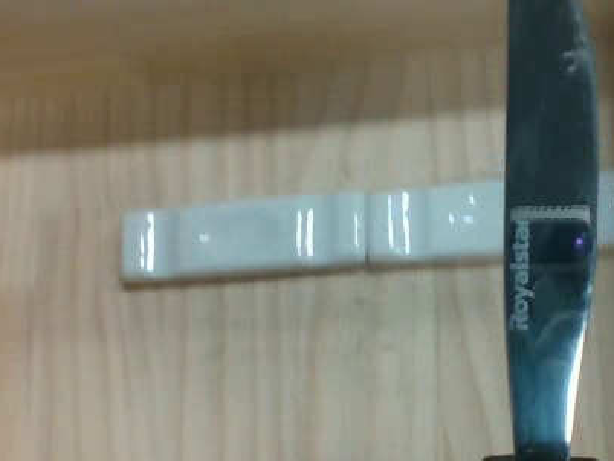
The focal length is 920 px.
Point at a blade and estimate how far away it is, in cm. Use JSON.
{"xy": [552, 121], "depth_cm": 17.1}
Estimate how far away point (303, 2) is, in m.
0.380
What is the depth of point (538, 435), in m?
0.178
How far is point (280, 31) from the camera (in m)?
0.401
